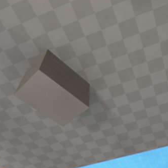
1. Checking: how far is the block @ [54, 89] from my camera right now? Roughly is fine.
The camera is 19 cm from the block @ [54, 89].
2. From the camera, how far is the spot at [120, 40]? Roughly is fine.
Roughly 21 cm from the viewpoint.
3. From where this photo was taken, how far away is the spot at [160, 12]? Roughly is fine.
Close to 19 cm.
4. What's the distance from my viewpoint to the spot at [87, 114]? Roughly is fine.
Looks like 27 cm.
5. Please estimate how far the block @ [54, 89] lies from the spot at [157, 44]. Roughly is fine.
About 12 cm.
